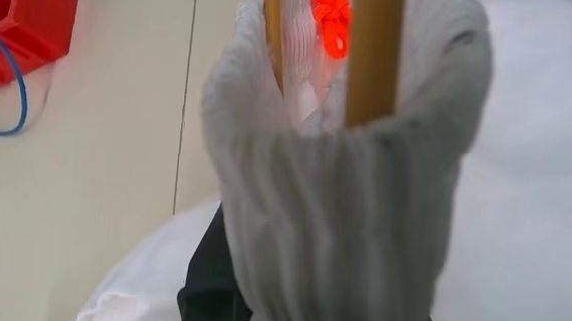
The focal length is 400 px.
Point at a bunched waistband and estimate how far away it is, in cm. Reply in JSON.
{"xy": [350, 199], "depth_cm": 6.7}
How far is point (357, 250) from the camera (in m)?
0.066
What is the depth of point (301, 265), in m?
0.067
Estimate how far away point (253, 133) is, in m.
0.070
